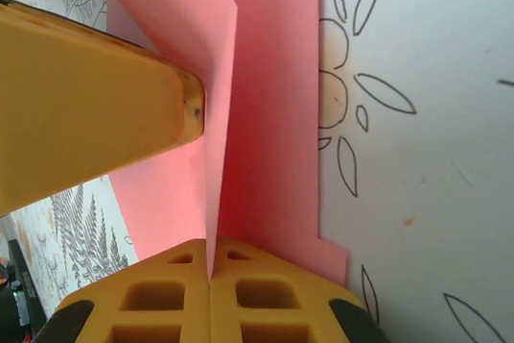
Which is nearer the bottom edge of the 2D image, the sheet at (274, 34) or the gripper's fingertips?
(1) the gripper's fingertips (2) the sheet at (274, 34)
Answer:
1
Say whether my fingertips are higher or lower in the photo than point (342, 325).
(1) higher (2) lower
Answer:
1
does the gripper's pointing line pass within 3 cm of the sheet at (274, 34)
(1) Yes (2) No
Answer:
2
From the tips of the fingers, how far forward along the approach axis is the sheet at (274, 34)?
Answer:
0.6 cm
